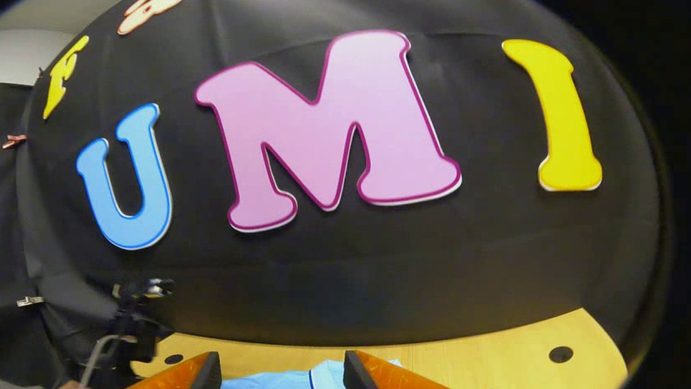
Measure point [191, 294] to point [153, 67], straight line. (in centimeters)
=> 55.3 cm
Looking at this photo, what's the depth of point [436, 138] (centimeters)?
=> 35.6 cm
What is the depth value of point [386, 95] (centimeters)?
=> 35.8 cm
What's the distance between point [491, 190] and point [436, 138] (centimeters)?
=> 11.5 cm
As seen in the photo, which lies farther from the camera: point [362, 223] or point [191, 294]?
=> point [191, 294]
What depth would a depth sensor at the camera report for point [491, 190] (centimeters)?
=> 35.4 cm
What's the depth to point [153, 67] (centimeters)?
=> 37.9 cm
